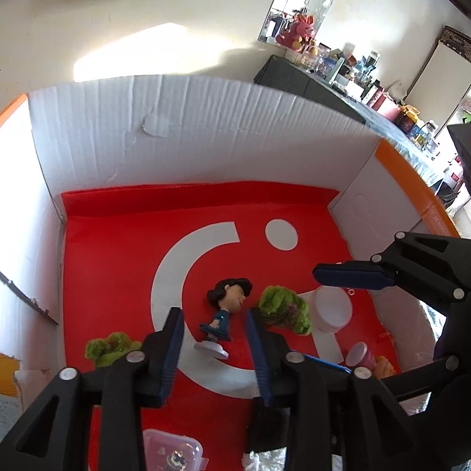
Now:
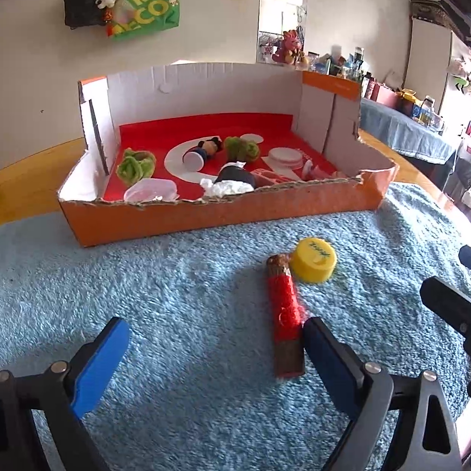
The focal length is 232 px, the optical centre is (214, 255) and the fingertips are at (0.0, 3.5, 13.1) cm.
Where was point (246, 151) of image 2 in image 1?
[295, 326]
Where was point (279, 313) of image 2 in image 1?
out of view
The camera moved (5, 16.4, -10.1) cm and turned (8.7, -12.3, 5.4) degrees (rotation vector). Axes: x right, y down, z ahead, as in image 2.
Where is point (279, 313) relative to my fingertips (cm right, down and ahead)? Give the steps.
In image 1: out of view, so can't triangulate
Depth by eye ≈ 11.4 cm
Right of the camera ≈ 3.4 cm
Down from the camera ≈ 3.0 cm
From the fingertips = (right, down, depth) - fingertips = (3.4, 3.0, 11.4) - (0.0, 3.5, 13.1) = (3.4, -0.5, -1.7) cm
Would closing now pinch that exact spot? maybe
